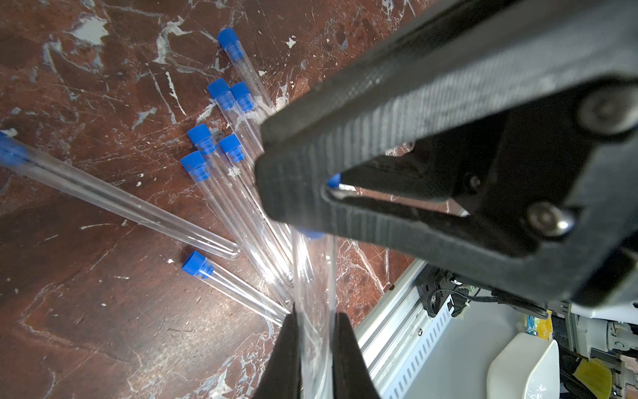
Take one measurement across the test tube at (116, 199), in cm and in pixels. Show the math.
Real span ≈ 1.5 cm
Edges: (111, 211), (121, 190)
Span in pixels = sqrt((121 - 111)^2 + (211 - 190)^2) = 23 px
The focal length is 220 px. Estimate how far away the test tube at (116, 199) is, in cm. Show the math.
Depth = focal length * real span / span in pixels = 220 * 1.5 / 23 = 14.3 cm
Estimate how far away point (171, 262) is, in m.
0.174
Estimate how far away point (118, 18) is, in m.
0.159
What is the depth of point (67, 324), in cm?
14.2
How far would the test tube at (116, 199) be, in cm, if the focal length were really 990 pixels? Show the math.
Depth = focal length * real span / span in pixels = 990 * 1.5 / 23 = 64.6 cm
